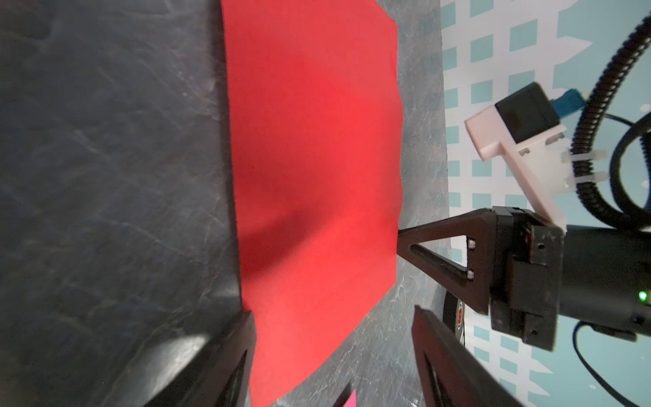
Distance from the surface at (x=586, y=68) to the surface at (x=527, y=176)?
29.6 cm

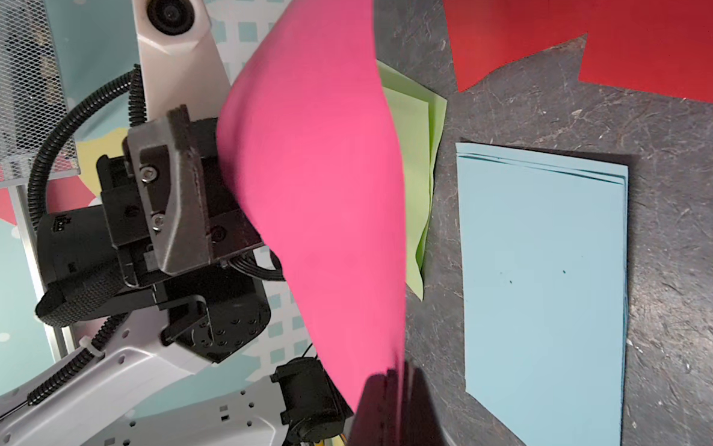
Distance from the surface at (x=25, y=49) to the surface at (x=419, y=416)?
57.0 cm

